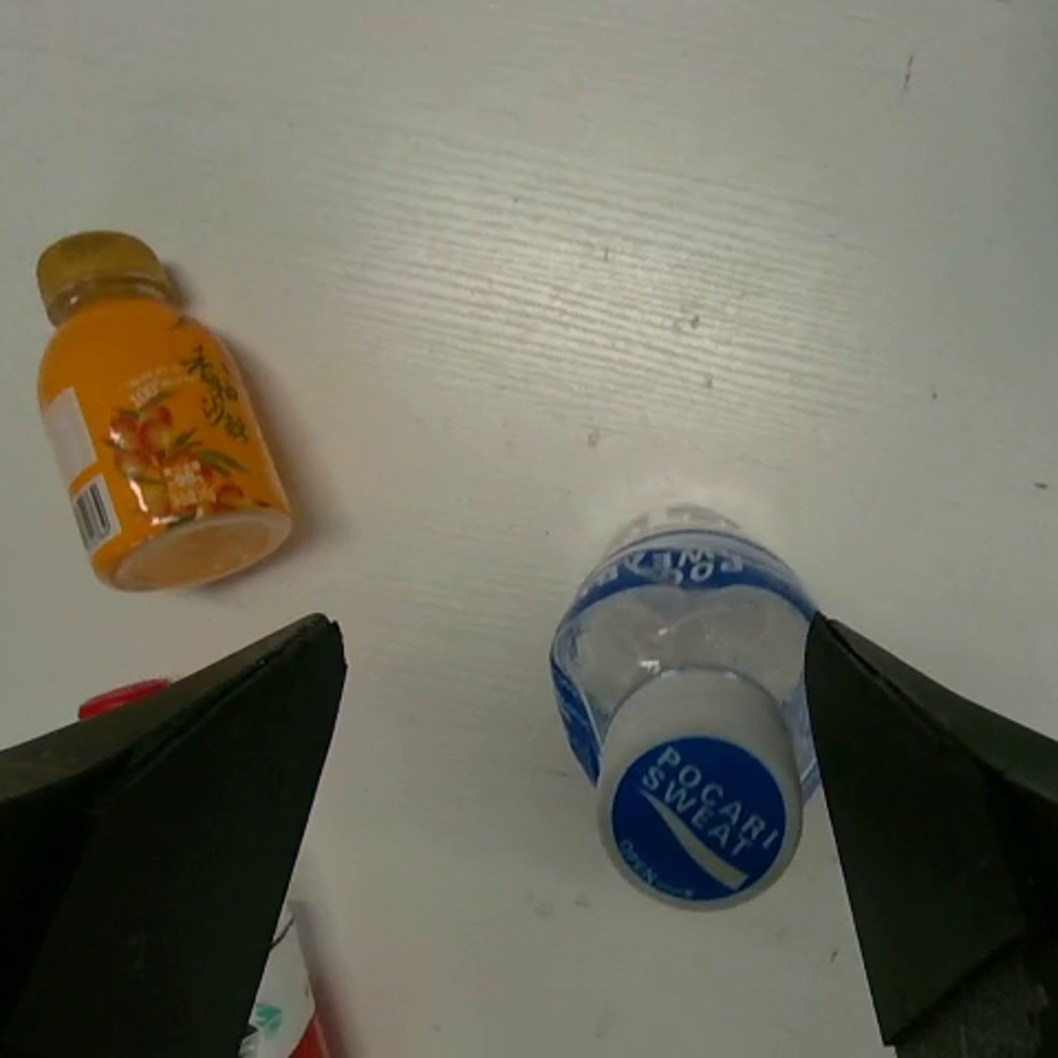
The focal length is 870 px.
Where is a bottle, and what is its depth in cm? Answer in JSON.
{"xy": [179, 505], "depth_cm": 26.1}
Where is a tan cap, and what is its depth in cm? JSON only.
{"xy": [91, 254], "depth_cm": 28.1}
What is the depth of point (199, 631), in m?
0.336
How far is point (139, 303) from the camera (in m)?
0.278
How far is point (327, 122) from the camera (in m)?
0.314
